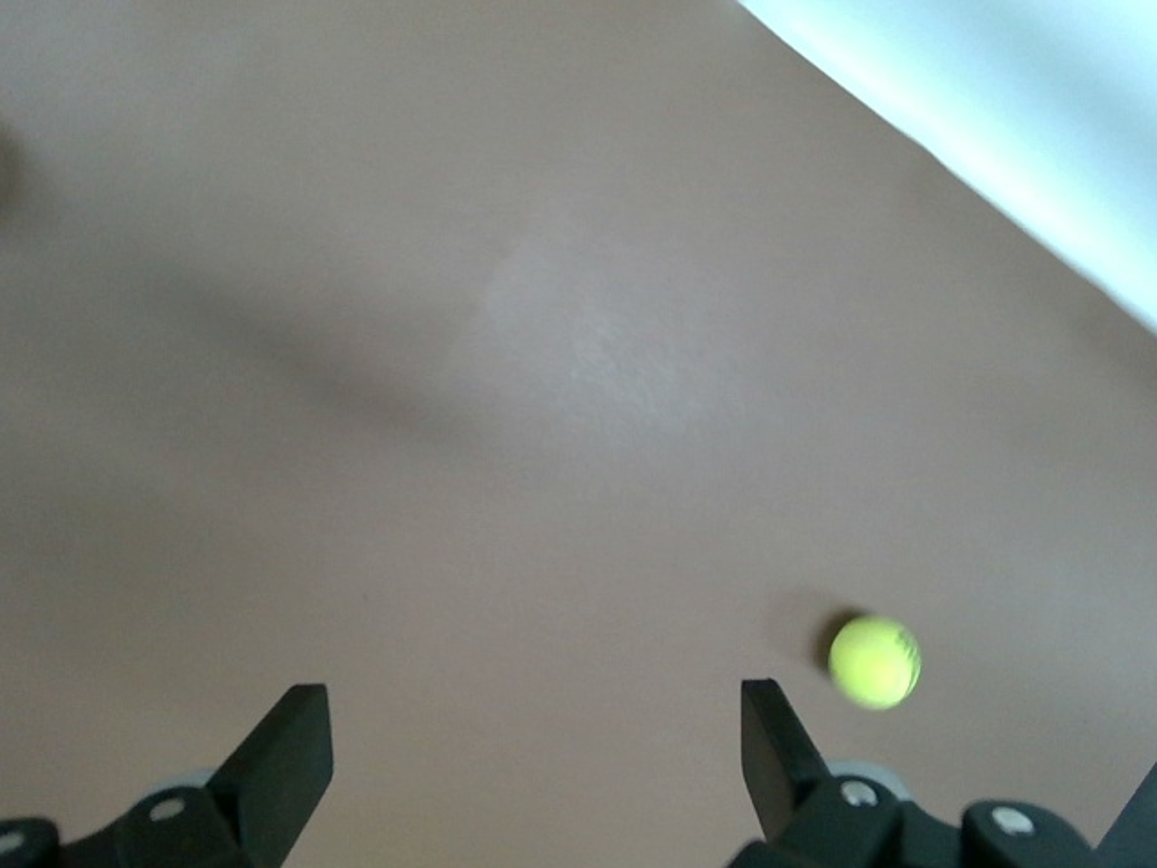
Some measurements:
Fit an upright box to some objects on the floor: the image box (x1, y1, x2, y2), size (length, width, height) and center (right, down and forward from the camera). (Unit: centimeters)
yellow tennis ball: [828, 617, 922, 709], [6.8, 5.6, 6.1], [22.8, 17.5, 55.6] cm

